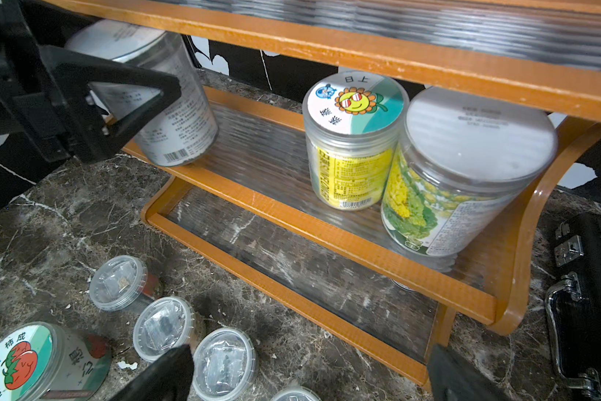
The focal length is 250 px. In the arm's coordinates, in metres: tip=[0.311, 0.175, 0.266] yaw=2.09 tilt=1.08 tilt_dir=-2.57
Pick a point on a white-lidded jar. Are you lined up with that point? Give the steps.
White-lidded jar: pixel (355, 105)
Spot straight below the gripper: (328, 388)
Gap right in the picture ≈ 0.035 m
Gap up in the picture ≈ 0.162 m
Picture right, in the arm's axes = (cos(yaw), sin(yaw)) = (cos(2.09), sin(2.09)) = (-0.496, 0.868)
Picture up, in the arm's axes = (-sin(yaw), cos(yaw)) = (-0.868, -0.496)
Move = gap right · picture right + gap up · picture up = 0.035 · (-0.496, 0.868) + 0.162 · (-0.868, -0.496) = (-0.158, -0.050) m
Goal = tip + move = (0.311, 0.175) + (-0.158, -0.050) = (0.153, 0.125) m
Length of the move = √((-0.158)² + (-0.050)²) = 0.166 m
Lined up (within 0.02 m)? 0.166 ≥ 0.02, so no
